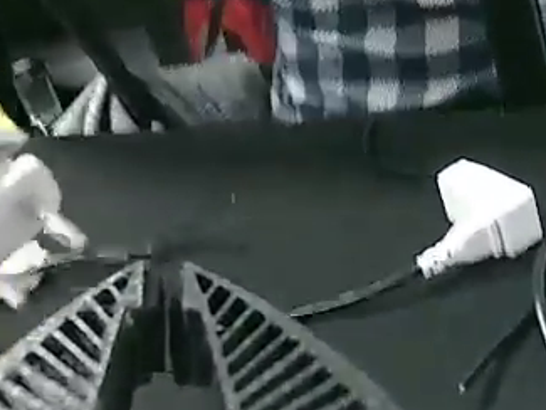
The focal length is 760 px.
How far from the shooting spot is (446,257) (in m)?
0.361

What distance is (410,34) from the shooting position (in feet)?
1.862

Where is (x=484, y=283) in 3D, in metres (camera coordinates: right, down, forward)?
(0.097, 0.036, 0.361)

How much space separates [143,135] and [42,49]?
681mm

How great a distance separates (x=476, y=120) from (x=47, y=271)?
0.292 meters

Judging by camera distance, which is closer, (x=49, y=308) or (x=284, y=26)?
(x=49, y=308)

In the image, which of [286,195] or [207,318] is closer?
[207,318]

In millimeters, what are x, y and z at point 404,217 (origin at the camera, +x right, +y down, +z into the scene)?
(72, 7, 426)

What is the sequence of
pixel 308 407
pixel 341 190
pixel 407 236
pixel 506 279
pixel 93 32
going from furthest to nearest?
pixel 93 32
pixel 341 190
pixel 407 236
pixel 506 279
pixel 308 407

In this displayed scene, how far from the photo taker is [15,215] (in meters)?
0.125

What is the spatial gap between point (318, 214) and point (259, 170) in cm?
8.4

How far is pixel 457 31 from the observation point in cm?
55.3

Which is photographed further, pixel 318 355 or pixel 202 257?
pixel 202 257

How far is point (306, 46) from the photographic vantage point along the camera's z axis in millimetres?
618

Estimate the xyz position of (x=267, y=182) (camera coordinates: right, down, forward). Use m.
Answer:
(-0.003, -0.015, 0.508)

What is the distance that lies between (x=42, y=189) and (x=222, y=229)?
1.131 feet

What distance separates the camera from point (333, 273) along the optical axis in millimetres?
401

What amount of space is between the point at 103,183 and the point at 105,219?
2.51 inches

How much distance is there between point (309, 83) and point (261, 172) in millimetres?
146

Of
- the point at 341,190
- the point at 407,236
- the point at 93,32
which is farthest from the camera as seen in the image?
the point at 93,32

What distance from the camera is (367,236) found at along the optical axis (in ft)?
1.382

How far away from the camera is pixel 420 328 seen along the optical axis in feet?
1.137

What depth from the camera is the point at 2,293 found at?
453mm
